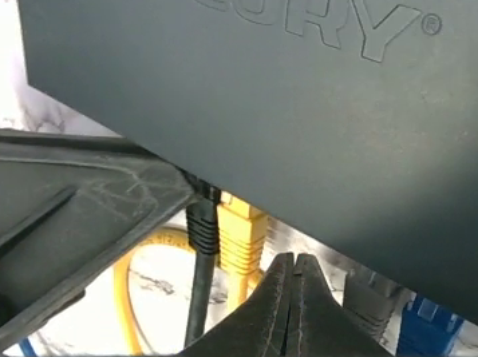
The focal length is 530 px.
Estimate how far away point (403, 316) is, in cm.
12.7
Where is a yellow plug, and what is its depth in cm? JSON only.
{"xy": [244, 222], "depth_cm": 14.7}
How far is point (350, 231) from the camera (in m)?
0.11
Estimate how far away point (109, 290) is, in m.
0.25
